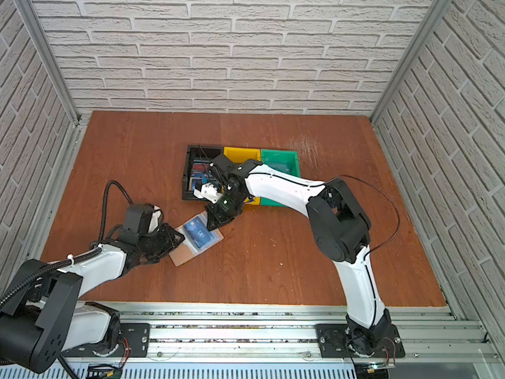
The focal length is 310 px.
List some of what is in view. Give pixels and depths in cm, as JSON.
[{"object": "aluminium base rail", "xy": [184, 337], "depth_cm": 77.1}]
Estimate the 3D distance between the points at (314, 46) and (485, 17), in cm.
43.7
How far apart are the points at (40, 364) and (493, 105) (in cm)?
103.5
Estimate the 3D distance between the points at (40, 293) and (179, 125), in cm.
82.0
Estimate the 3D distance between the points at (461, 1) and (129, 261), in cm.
109.9
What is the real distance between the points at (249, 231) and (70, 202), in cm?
57.2
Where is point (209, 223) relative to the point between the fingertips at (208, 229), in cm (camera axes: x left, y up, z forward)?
-0.1, 2.2, -1.7
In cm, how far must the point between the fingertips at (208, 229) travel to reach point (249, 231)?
12.8
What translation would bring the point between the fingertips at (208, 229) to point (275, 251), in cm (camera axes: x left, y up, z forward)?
-19.5, -6.2, -0.7
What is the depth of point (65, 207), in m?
0.988
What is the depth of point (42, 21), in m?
0.970
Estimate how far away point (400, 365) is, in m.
0.732
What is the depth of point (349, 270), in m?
0.592
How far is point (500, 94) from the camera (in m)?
0.734
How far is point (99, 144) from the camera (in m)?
1.151
